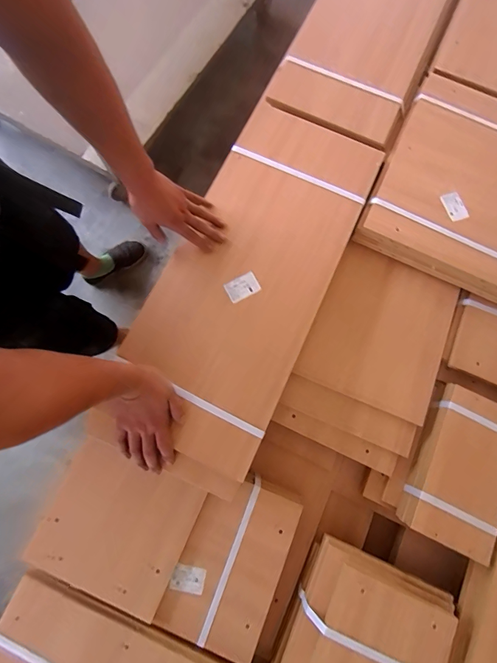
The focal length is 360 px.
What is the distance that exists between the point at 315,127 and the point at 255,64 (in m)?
1.203

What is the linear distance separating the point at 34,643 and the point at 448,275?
976 mm

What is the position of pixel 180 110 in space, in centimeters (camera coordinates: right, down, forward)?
(-30.8, -101.2, 157.2)

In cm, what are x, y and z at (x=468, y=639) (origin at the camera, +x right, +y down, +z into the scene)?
(37.9, 52.5, 65.7)

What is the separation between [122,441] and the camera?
623 millimetres

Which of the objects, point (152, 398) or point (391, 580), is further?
point (391, 580)

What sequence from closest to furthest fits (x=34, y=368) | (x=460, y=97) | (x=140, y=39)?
(x=34, y=368) < (x=460, y=97) < (x=140, y=39)

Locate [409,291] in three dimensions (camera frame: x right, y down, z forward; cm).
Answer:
(33.1, -8.4, 72.4)

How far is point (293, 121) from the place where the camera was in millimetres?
736

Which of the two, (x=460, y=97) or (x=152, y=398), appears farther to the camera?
(x=460, y=97)

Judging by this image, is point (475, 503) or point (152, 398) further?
point (475, 503)

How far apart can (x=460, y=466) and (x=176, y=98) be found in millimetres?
1516

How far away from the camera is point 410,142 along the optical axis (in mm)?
721

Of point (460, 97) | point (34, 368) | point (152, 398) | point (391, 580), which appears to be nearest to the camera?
point (34, 368)

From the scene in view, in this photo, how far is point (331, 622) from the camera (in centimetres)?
62.7

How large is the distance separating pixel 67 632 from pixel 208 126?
1655 mm

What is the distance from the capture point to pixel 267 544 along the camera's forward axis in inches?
27.72

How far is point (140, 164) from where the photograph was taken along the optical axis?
1.765 ft

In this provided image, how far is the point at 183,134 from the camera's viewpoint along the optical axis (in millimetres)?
1526

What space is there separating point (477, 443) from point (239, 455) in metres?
0.440

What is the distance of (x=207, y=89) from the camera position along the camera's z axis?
5.269ft

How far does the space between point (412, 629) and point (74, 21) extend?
96.6 cm

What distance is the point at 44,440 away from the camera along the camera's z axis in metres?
1.306
